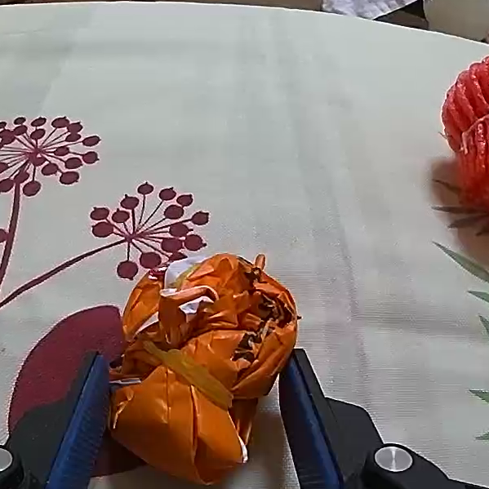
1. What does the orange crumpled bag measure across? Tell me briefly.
38 mm wide.
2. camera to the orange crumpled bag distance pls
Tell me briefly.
Around 104 mm.
